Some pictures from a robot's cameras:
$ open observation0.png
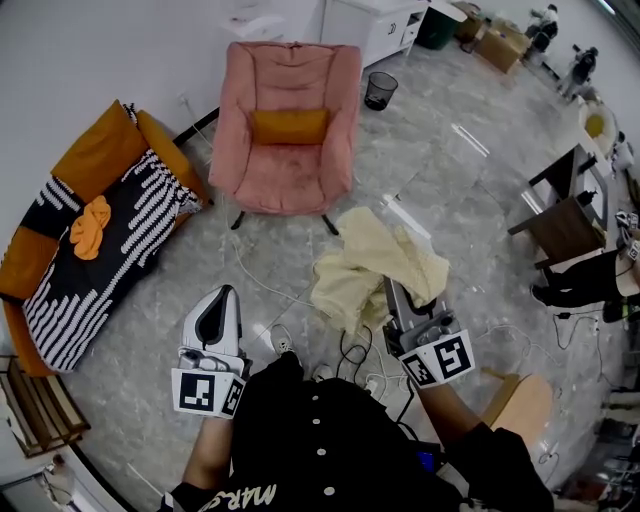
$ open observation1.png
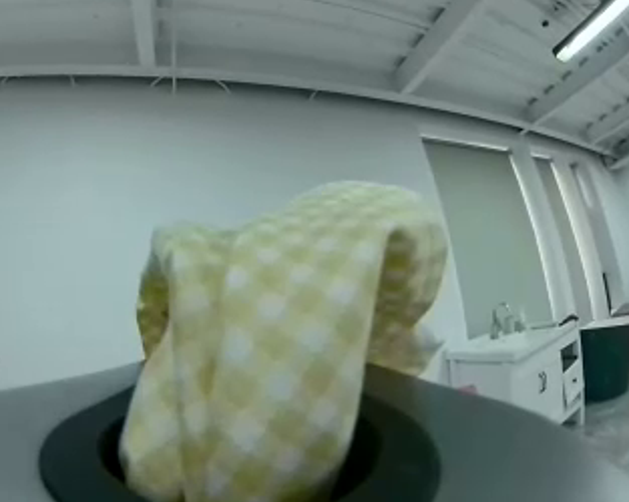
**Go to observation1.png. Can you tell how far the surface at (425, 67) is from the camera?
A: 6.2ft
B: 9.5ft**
A

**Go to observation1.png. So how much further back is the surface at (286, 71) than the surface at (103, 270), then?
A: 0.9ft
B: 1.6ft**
B

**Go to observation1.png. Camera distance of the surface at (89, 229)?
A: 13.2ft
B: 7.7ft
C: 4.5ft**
C

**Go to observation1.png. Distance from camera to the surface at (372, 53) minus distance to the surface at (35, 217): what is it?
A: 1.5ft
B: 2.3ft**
B

